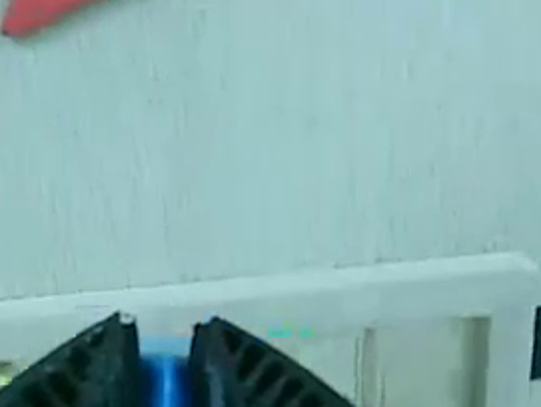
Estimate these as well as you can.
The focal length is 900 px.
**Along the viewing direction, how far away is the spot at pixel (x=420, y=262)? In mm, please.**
The spot at pixel (x=420, y=262) sits about 195 millimeters away.

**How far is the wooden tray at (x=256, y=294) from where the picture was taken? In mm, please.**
It's about 188 millimeters away.

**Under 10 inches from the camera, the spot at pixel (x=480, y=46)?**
yes

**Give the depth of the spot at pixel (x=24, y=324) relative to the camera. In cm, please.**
The spot at pixel (x=24, y=324) sits about 18 centimeters away.

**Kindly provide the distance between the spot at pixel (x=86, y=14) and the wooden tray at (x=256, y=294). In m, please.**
I get 0.07 meters.

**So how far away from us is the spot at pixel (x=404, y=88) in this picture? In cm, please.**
That's 19 centimeters.

